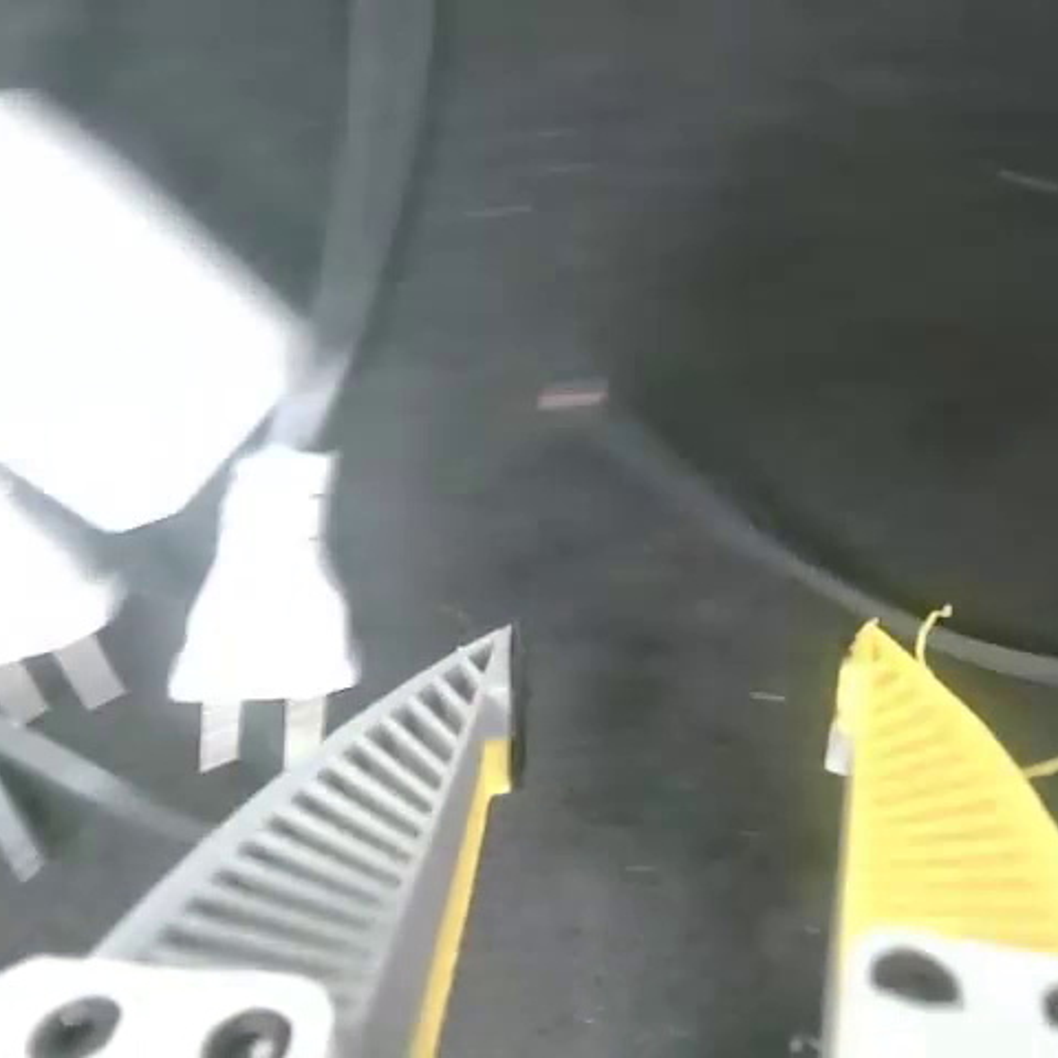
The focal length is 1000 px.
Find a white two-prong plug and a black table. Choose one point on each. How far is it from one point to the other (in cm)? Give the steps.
White two-prong plug: pixel (267, 609), depth ≈ 15.7 cm
Black table: pixel (931, 329), depth ≈ 14.5 cm
Gap across the image ≈ 10.8 cm
Depth gap = 15.7 - 14.5 = 1.2 cm
Total distance = sqrt(gap across the image^2 + depth gap^2) = sqrt(10.8^2 + 1.2^2) = 10.9 cm
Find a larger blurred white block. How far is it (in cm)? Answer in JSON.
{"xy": [95, 307], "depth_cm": 13.9}
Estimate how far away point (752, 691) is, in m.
0.174
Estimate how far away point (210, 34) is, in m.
0.122
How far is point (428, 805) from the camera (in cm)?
9.6
